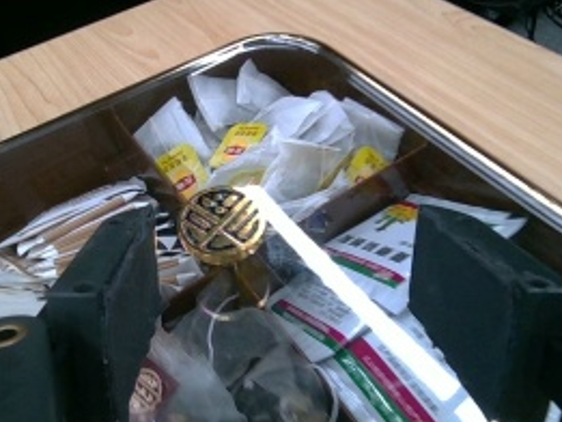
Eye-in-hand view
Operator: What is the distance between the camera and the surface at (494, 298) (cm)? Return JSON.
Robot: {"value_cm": 7.7}
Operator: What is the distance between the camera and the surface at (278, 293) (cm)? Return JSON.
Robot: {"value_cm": 20.5}
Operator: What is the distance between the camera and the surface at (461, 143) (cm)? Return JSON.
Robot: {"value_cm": 23.2}
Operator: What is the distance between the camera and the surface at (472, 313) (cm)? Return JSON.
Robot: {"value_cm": 8.3}
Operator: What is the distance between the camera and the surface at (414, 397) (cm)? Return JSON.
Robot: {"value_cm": 17.0}
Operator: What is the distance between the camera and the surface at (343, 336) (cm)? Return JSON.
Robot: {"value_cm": 18.2}
